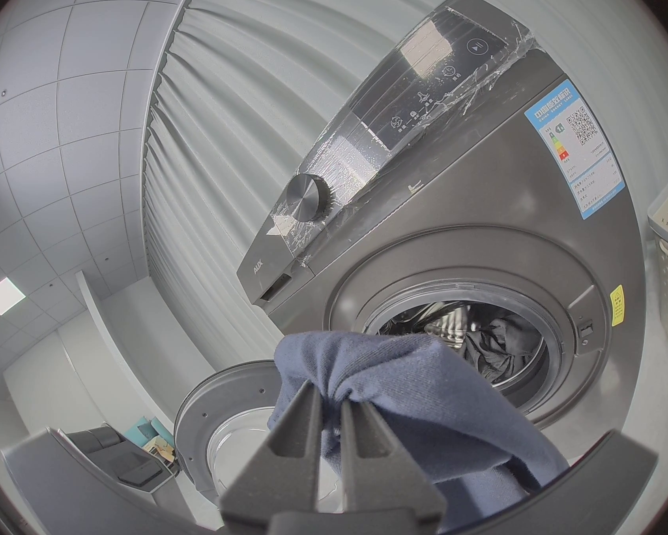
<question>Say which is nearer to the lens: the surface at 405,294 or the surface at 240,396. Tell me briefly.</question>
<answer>Pretty sure it's the surface at 405,294.</answer>
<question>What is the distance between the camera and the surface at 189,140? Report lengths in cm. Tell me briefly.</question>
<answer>Its depth is about 104.4 cm.</answer>
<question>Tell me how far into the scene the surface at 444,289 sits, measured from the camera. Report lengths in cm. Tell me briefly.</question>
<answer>The camera is 21.8 cm from the surface at 444,289.</answer>
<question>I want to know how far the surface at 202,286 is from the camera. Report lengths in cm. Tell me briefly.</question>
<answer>Its depth is about 177.1 cm.</answer>
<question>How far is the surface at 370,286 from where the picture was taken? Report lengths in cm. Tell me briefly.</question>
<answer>Roughly 27.5 cm.</answer>
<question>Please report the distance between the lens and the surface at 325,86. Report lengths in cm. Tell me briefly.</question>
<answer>Roughly 59.8 cm from the viewpoint.</answer>
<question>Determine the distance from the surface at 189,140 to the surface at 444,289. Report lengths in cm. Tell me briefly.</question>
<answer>161.9 cm or so.</answer>
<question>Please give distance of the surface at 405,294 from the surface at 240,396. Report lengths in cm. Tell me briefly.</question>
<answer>33.0 cm</answer>
